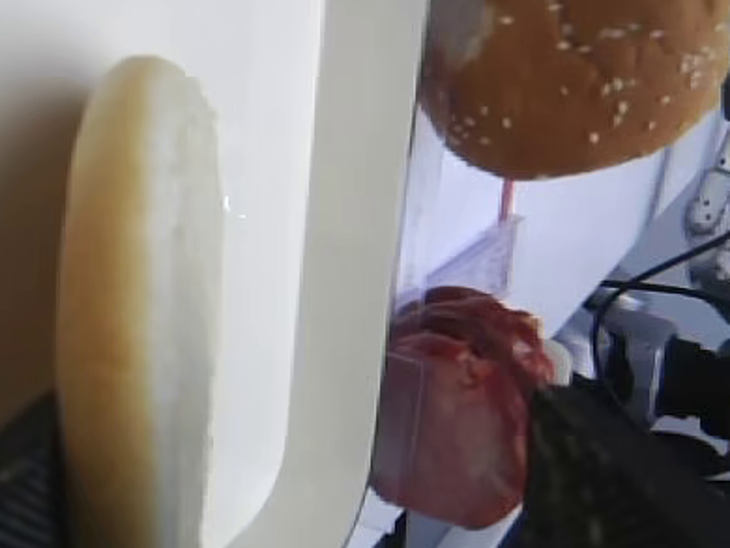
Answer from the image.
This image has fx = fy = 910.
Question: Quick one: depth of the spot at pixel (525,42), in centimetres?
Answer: 22.7 centimetres

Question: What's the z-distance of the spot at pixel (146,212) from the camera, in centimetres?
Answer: 10.9 centimetres

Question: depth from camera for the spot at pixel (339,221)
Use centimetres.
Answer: 24.5 centimetres

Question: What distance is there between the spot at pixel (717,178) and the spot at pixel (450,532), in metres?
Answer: 0.485 metres

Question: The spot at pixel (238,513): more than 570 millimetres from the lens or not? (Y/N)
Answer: N

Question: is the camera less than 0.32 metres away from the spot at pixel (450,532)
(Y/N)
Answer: N

